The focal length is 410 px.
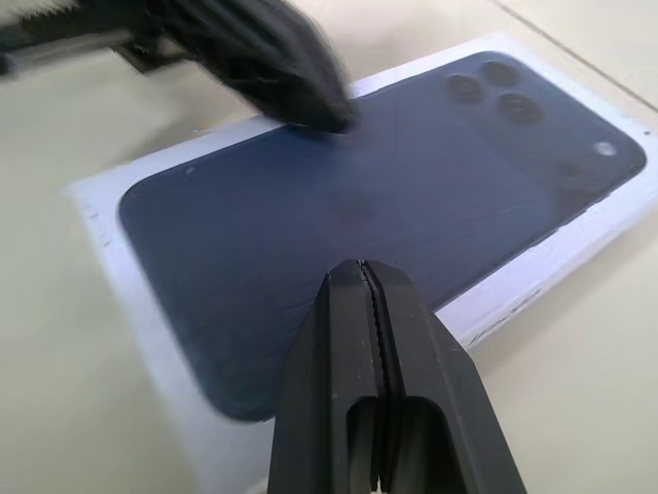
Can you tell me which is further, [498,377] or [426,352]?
[498,377]

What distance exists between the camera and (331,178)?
0.12 meters

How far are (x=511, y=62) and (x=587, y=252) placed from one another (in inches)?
3.43

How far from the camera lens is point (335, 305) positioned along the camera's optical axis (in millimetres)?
74

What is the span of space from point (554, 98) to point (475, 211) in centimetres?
6.9

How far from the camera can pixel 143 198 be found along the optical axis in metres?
0.11

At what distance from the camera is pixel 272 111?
0.13m

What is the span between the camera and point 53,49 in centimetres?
11.9

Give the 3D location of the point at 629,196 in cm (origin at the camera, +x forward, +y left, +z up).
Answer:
(12.9, -9.9, 1.6)

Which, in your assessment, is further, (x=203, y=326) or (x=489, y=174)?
(x=489, y=174)

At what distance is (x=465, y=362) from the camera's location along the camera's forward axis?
0.07 metres

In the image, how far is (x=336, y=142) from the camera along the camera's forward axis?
129 mm

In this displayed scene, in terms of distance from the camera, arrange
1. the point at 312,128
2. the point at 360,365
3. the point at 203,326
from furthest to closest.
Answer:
the point at 312,128
the point at 203,326
the point at 360,365

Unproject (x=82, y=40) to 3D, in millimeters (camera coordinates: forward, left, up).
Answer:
(124, 74, 63)

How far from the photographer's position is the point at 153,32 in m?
0.14

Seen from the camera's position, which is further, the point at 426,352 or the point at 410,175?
the point at 410,175

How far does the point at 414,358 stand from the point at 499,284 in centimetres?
5.5

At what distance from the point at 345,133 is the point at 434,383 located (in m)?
0.09

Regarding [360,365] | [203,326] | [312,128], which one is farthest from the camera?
[312,128]

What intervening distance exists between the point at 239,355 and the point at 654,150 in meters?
0.15

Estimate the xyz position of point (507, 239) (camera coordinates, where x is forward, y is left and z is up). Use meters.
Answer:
(0.114, -0.052, 0.002)

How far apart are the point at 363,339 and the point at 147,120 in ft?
0.49

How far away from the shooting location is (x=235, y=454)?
0.263 feet
